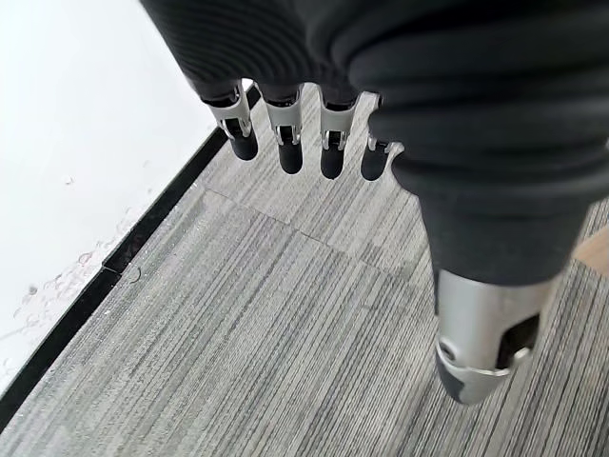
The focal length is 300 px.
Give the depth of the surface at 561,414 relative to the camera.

I'd estimate 40.1 cm.

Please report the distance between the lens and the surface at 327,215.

Close to 62.5 cm.

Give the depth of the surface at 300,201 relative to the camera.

Maybe 65.8 cm.

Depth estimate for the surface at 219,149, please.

Roughly 79.1 cm from the viewpoint.

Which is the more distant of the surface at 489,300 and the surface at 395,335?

The surface at 395,335, I'd say.

